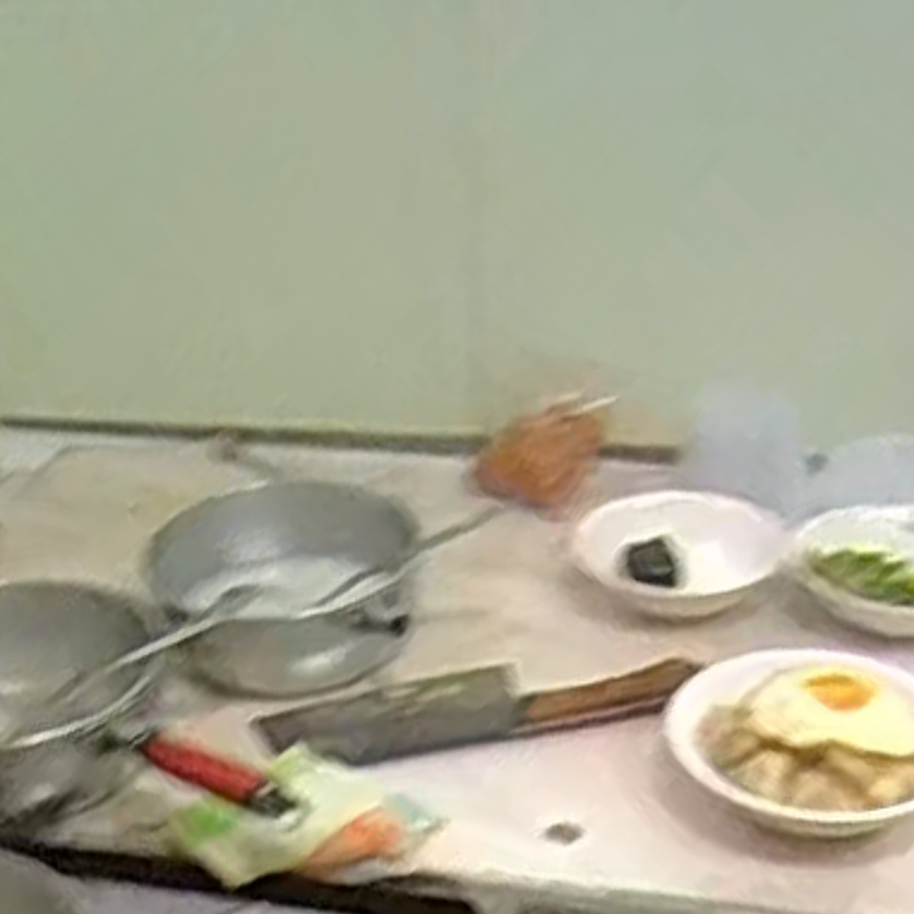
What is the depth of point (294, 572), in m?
1.038
